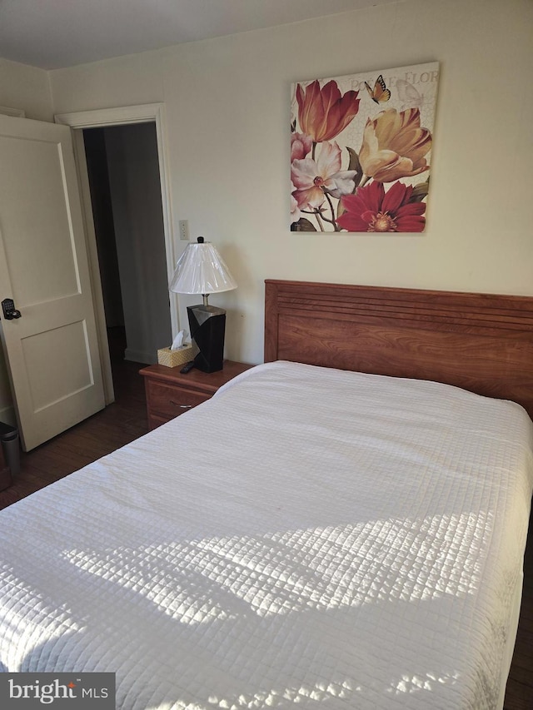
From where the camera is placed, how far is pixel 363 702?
76 cm

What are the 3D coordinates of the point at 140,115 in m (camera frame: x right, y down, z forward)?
(-0.73, -1.38, 2.62)

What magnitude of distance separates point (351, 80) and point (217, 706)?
2.26 metres

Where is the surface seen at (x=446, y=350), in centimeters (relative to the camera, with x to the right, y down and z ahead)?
(82, -2, 207)

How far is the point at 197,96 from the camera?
245 centimetres

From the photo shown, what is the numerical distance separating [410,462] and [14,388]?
7.58 feet

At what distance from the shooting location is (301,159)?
2.23 metres

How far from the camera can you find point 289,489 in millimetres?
1326

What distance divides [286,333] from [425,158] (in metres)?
1.06

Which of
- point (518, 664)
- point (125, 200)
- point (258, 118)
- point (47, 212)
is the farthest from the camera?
point (125, 200)

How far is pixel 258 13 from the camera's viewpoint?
202 cm

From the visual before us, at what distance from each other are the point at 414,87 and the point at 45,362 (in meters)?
2.52

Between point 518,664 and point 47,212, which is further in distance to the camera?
point 47,212

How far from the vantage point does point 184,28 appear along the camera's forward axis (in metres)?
2.19

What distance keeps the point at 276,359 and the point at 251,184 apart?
3.14 feet

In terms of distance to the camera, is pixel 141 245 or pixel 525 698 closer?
pixel 525 698

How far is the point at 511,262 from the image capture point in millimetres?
1940

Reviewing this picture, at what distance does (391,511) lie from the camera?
1222 mm

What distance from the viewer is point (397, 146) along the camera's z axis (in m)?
2.01

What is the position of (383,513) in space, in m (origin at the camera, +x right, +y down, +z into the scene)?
(0.31, 0.42, 1.21)

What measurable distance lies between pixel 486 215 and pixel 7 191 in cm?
247

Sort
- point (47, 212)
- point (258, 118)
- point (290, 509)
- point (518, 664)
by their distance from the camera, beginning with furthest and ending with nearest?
point (47, 212)
point (258, 118)
point (518, 664)
point (290, 509)
